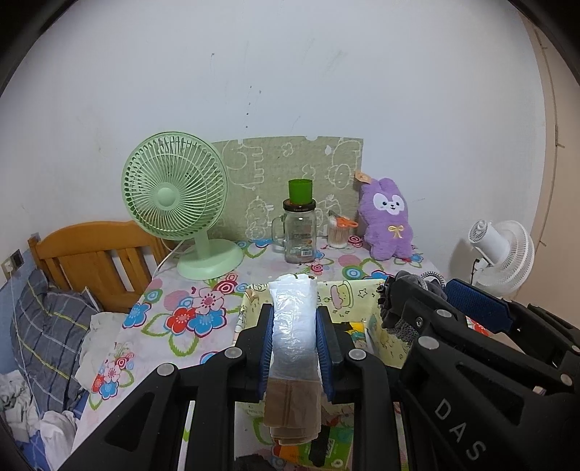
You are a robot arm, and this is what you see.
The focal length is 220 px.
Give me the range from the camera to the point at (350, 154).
542 millimetres
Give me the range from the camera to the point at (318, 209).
615 millimetres
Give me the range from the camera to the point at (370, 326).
315 millimetres
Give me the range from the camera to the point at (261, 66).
407 millimetres
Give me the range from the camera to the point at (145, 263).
644 millimetres
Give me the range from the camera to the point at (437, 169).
562 millimetres
